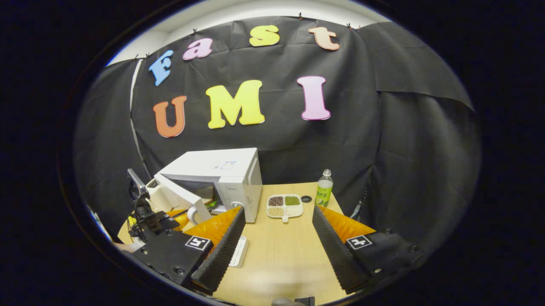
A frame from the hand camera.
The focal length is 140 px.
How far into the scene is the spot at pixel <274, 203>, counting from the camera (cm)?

61.1 centimetres

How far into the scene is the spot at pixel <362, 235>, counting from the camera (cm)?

7.0 centimetres

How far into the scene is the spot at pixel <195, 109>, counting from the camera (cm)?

72.5 centimetres

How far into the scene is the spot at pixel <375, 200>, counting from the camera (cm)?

78.7 centimetres

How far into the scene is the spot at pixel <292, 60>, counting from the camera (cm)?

61.3 centimetres

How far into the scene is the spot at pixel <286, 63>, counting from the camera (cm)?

62.7 centimetres

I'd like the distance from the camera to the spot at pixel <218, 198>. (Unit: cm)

58.9 centimetres

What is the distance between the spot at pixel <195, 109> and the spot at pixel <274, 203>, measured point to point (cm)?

79.4 centimetres

